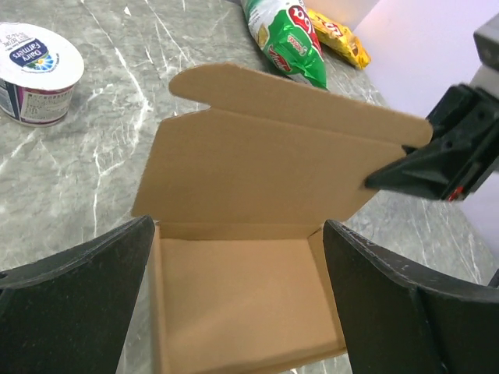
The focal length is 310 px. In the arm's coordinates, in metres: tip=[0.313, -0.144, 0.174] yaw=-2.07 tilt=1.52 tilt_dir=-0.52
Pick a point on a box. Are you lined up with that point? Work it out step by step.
Box: pixel (246, 174)
Spot straight below the gripper: (155, 301)
Error right in the picture: about 0.030 m
Error up in the picture: about 0.077 m
Picture right, in the arm's axes = (cos(yaw), sin(yaw)) = (cos(-2.07), sin(-2.07)) = (-0.479, -0.878)
Picture up, in the arm's axes = (-sin(yaw), cos(yaw)) = (0.878, -0.479)
Move = error right * picture right + error up * picture up = 0.030 * (-0.479, -0.878) + 0.077 * (0.878, -0.479) = (0.053, -0.063) m
Target = tip + move = (0.313, -0.144) + (0.053, -0.063) = (0.366, -0.207) m
Length of the move = sqrt(0.053^2 + (-0.063)^2) = 0.082 m
Lined up (within 0.02 m)? 0.082 >= 0.02, so no
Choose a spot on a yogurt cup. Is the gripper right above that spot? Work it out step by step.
Yogurt cup: pixel (42, 66)
Spot straight below the gripper: (155, 301)
Error right in the picture: about -0.141 m
Error up in the picture: about 0.152 m
Picture right, in the arm's axes = (cos(yaw), sin(yaw)) = (cos(-2.07), sin(-2.07)) = (-0.479, -0.878)
Picture up, in the arm's axes = (-sin(yaw), cos(yaw)) = (0.878, -0.479)
Move = error right * picture right + error up * picture up = -0.141 * (-0.479, -0.878) + 0.152 * (0.878, -0.479) = (0.201, 0.051) m
Target = tip + move = (0.313, -0.144) + (0.201, 0.051) = (0.514, -0.093) m
Length of the move = sqrt(0.201^2 + 0.051^2) = 0.207 m
Lined up (within 0.02 m)? 0.207 >= 0.02, so no
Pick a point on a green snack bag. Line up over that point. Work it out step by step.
Green snack bag: pixel (279, 23)
Spot straight below the gripper: (155, 301)
Error right in the picture: about 0.088 m
Error up in the picture: about 0.416 m
Picture right, in the arm's axes = (cos(yaw), sin(yaw)) = (cos(-2.07), sin(-2.07)) = (-0.479, -0.878)
Picture up, in the arm's axes = (-sin(yaw), cos(yaw)) = (0.878, -0.479)
Move = error right * picture right + error up * picture up = 0.088 * (-0.479, -0.878) + 0.416 * (0.878, -0.479) = (0.323, -0.277) m
Target = tip + move = (0.313, -0.144) + (0.323, -0.277) = (0.636, -0.421) m
Length of the move = sqrt(0.323^2 + (-0.277)^2) = 0.426 m
Lined up before the move (within 0.02 m)? 0.426 >= 0.02, so no
